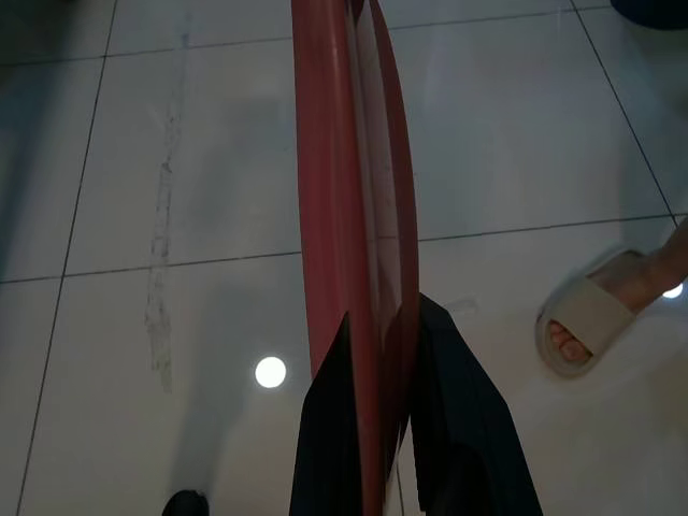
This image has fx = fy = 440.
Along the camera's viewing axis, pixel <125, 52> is 1.038 m out.
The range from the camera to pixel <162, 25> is 1.068 m.
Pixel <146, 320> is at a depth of 0.766 m.
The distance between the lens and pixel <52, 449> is 0.686 m.
